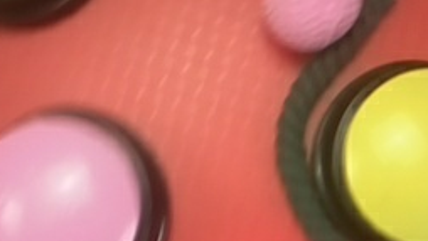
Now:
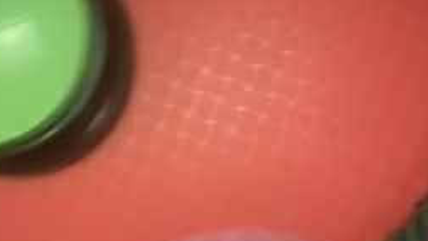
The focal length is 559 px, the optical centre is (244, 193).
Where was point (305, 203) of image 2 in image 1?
[259, 29]
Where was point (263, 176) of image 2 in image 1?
[224, 11]
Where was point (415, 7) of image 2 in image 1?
out of view
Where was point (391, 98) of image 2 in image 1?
out of view
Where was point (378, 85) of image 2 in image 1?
out of view
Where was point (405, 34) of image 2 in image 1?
out of view
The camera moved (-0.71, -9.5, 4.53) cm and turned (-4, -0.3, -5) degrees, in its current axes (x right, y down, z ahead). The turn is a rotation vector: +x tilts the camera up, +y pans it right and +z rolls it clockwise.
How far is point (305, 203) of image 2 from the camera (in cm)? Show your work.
Same point in image 1: (259, 29)
Lens distortion: small
Corrected for the turn = (259, 29) rotated by (4, 0.3, 5) degrees = (279, -12)
Shift in y = -12 - 203 = -215 px
Pixels from centre = -12 - 193 = -205 px
Depth = (focal length * move down - pixels from centre * move ahead) / shift = (559 * (-9.5) - (-205) * 4.53) / (-215) = (-5310.5 - (-928.65)) / (-215) = -4381.85 / (-215) = 20.4 cm
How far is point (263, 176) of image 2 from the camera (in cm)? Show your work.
Same point in image 1: (224, 11)
Lens distortion: small
Corrected for the turn = (224, 11) rotated by (4, 0.3, 5) degrees = (245, -34)
Shift in y = -34 - 176 = -210 px
Pixels from centre = -34 - 193 = -227 px
Depth = (focal length * move down - pixels from centre * move ahead) / shift = (559 * (-9.5) - (-227) * 4.53) / (-210) = (-5310.5 - (-1028.31)) / (-210) = -4282.19 / (-210) = 20.4 cm
